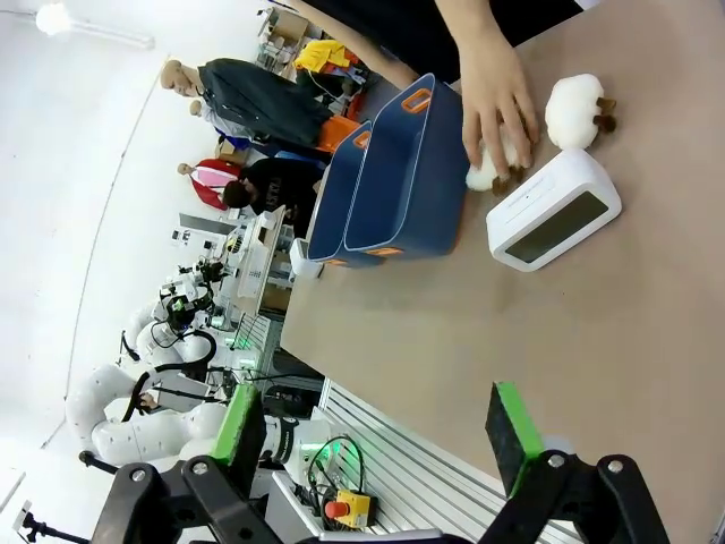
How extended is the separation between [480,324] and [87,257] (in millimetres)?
4904

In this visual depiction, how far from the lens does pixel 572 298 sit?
36.7 centimetres

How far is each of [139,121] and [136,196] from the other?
35.57 inches

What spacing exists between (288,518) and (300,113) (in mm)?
1807

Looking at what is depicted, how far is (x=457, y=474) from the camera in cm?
63.5

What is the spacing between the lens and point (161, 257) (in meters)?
4.49

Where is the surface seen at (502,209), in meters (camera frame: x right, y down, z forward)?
(0.140, -0.071, 0.392)

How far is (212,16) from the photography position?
4152 millimetres

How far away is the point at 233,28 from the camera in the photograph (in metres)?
4.33

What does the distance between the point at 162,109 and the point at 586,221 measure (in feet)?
16.65

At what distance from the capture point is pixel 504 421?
130 mm

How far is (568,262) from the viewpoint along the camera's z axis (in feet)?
1.25

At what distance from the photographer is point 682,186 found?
0.28 m

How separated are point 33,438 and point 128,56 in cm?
478.8

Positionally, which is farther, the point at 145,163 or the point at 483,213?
the point at 145,163

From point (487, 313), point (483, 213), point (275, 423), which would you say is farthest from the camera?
point (275, 423)

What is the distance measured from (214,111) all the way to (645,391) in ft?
7.32

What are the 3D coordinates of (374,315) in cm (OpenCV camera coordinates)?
(2.0, 6.3, 73.0)

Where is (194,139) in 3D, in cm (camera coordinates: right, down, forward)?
(-205.1, -169.9, 449.9)

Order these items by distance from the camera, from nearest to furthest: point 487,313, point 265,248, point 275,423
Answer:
point 487,313 < point 275,423 < point 265,248

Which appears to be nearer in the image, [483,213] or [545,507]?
[545,507]

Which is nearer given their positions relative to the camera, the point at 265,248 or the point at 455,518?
the point at 455,518

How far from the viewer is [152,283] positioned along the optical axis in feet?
14.63
